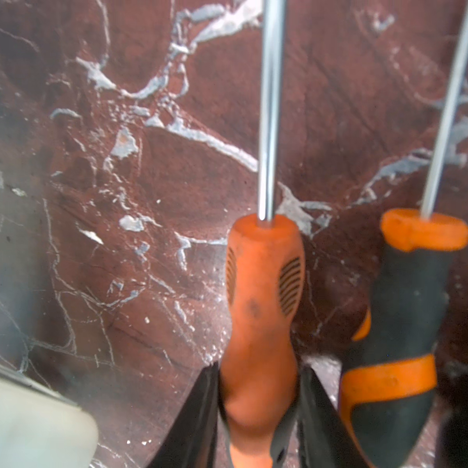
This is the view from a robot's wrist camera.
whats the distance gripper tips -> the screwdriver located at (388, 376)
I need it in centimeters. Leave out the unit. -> 4.4
